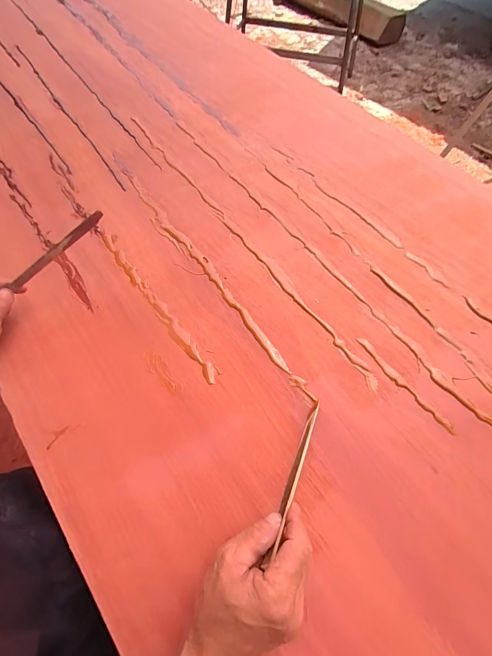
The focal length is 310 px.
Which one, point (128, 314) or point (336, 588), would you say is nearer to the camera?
point (336, 588)

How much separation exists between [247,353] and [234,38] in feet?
2.32

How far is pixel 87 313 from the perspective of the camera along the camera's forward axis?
43.9cm

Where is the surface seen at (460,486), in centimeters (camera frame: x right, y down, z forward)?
(23.4, 17.4, 33.1)

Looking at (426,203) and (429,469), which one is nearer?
(429,469)

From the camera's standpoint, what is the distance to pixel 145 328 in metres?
0.43

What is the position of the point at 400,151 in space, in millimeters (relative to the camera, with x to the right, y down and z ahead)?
(272, -309, 553)

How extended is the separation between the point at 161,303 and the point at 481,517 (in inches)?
18.00

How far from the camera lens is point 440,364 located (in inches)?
15.48

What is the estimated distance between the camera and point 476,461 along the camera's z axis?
34.2 centimetres

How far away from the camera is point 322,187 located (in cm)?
52.8

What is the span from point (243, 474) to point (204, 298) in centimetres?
24.0

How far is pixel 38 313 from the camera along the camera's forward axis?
44.0 centimetres

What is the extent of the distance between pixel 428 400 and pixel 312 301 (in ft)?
0.63

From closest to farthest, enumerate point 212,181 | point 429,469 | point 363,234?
point 429,469, point 363,234, point 212,181

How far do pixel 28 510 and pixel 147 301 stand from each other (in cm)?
31.6

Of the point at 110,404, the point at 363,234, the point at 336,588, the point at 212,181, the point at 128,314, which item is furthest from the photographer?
the point at 212,181

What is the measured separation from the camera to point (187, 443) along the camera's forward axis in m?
0.36

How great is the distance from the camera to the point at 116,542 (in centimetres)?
32.0

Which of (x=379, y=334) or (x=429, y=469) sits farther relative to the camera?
(x=379, y=334)

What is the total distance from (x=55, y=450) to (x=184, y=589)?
21.4cm

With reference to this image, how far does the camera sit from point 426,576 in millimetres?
296

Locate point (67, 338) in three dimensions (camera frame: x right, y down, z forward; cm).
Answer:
(-25.1, 1.6, 42.6)
